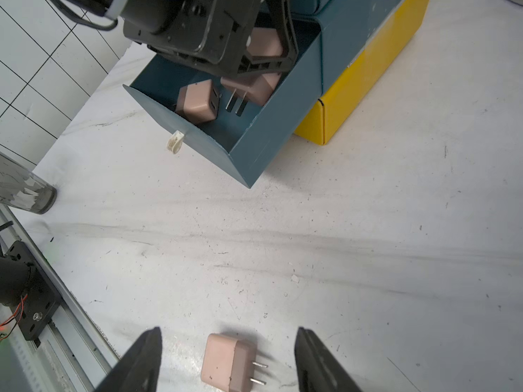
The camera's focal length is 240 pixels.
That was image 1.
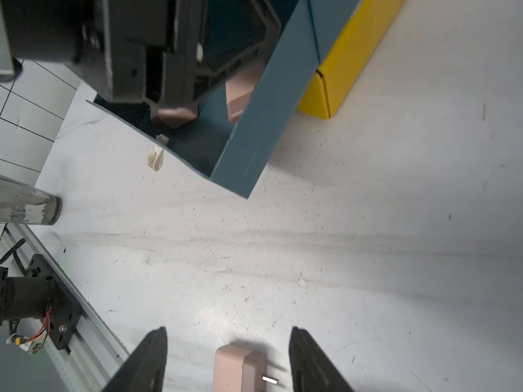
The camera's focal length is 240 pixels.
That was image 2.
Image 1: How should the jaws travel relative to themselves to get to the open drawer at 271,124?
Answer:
Right by 3.5 centimeters; up by 5.7 centimeters; forward by 14.6 centimeters.
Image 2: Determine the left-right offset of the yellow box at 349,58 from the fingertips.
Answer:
Right by 11.0 centimeters.
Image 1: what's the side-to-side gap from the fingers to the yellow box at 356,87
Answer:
Right by 14.9 centimeters.
